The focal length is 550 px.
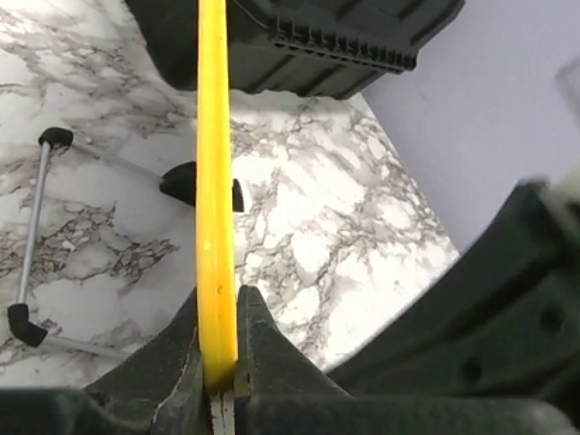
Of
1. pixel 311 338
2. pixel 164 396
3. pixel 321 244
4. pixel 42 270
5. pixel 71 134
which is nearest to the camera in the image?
pixel 164 396

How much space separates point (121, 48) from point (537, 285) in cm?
41.6

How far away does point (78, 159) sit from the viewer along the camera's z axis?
379 mm

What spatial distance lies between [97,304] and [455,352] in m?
0.23

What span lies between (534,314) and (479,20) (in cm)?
75.0

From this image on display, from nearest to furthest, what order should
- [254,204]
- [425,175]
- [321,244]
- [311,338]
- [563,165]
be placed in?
[311,338]
[254,204]
[321,244]
[563,165]
[425,175]

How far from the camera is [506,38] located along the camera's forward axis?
809 millimetres

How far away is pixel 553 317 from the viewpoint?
0.542 feet

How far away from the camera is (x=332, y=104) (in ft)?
2.58

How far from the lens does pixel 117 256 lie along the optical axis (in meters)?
0.36

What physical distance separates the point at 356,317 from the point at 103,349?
29.3 cm

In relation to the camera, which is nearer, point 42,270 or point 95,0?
point 42,270

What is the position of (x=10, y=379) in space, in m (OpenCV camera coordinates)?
(-0.143, 0.083, 0.270)

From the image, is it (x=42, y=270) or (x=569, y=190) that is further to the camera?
(x=42, y=270)

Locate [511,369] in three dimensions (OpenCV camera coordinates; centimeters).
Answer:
(6.9, 4.7, 17.4)

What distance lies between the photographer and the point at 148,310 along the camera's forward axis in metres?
0.36

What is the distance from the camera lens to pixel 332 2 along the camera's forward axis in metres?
0.51

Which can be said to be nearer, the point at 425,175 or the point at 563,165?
the point at 563,165

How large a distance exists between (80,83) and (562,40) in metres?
0.66

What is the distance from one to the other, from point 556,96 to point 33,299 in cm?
74.3

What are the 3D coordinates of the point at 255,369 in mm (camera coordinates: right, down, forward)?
(-6, 25, 89)

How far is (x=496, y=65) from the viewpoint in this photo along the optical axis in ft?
2.69

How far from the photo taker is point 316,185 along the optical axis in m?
0.63
